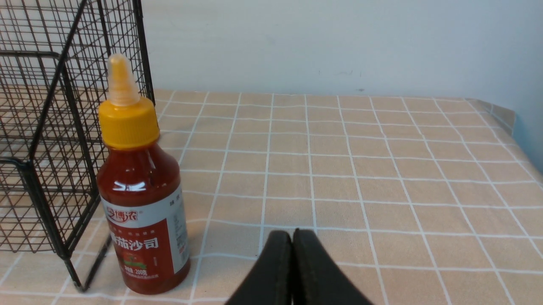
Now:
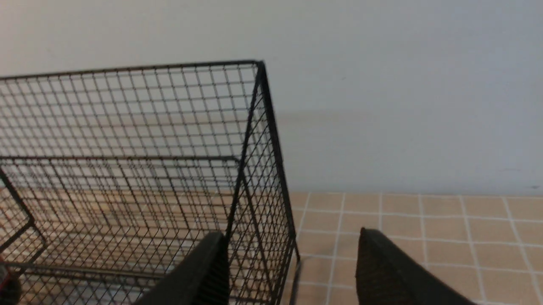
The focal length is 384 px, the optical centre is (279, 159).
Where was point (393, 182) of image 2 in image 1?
[251, 84]
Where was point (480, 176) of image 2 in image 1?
[320, 78]
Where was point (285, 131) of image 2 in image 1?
[150, 26]
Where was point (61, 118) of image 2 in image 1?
out of view
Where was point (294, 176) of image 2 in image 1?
[160, 76]
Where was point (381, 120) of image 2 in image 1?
[239, 20]
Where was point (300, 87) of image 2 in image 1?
out of view
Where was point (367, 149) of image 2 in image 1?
[228, 48]
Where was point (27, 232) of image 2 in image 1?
out of view
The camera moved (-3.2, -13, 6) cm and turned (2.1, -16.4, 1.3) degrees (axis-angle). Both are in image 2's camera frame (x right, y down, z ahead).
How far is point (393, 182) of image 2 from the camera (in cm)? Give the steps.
In image 1: (251, 84)
Lens distortion: small
Without the rotation = (251, 84) rotated by (-2.1, 16.4, -1.3) degrees = (360, 97)
Shift in y = 97 - 182 = -85 px
Pixels from centre = 97 - 159 = -62 px
Depth = (focal length * move down - pixels from centre * move ahead) / shift = (384 * (-13) - (-62) * 6) / (-85) = (-4992 - (-372)) / (-85) = -4620 / (-85) = 54.4 cm
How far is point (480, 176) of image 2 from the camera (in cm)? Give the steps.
In image 1: (320, 78)
Lens distortion: small
Without the rotation = (320, 78) rotated by (-2.1, 16.4, -1.3) degrees = (435, 85)
Shift in y = 85 - 176 = -91 px
Pixels from centre = 85 - 159 = -74 px
Depth = (focal length * move down - pixels from centre * move ahead) / shift = (384 * (-13) - (-74) * 6) / (-91) = (-4992 - (-444)) / (-91) = -4548 / (-91) = 50.0 cm
